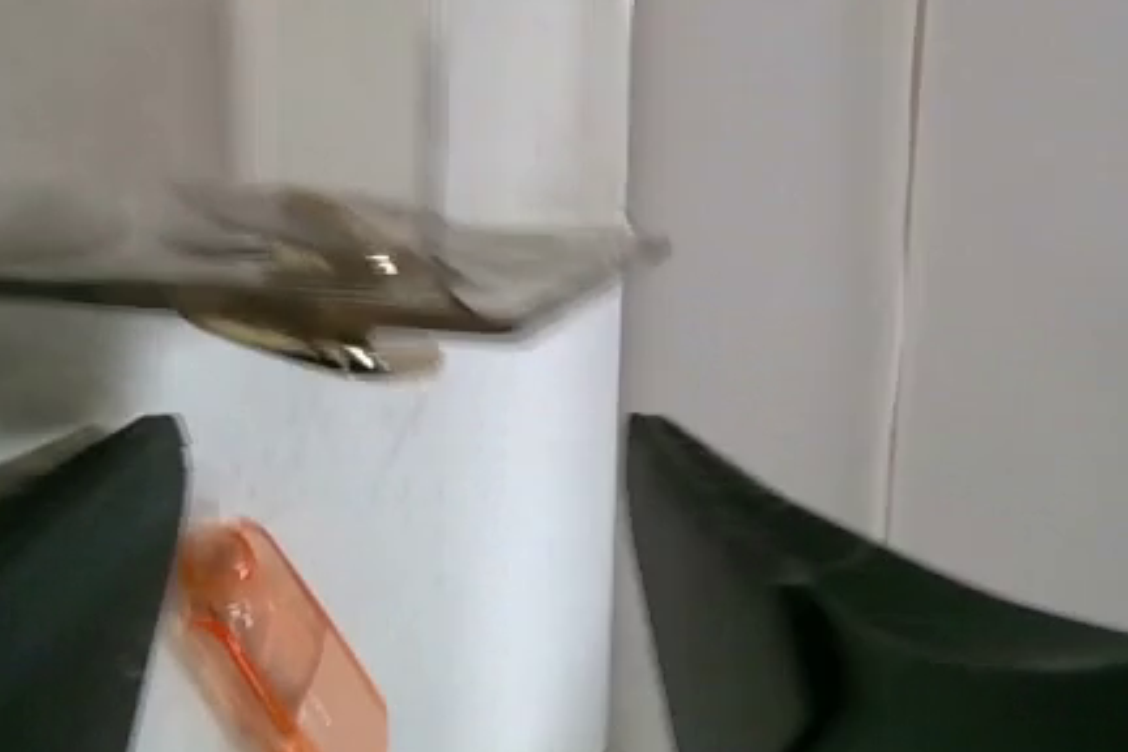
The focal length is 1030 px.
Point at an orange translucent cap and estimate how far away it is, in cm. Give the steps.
Location: (278, 667)
Edges: (217, 713), (337, 630)
Span in the image = √((337 − 217)² + (713 − 630)²) = 146 px
True span ≈ 2.6 cm
Distance = focal length × true span / span in the image = 1030 × 2.6 / 146 = 18.3 cm
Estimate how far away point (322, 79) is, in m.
0.205
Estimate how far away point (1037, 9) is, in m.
0.484
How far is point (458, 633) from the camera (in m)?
0.305
